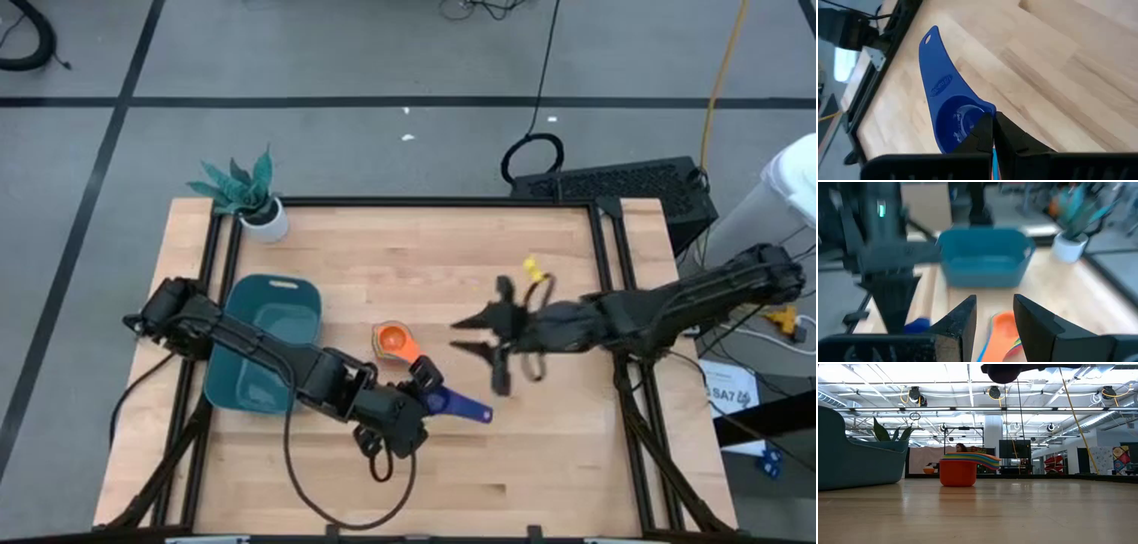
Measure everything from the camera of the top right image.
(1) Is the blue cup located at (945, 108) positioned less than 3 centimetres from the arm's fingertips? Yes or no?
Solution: No
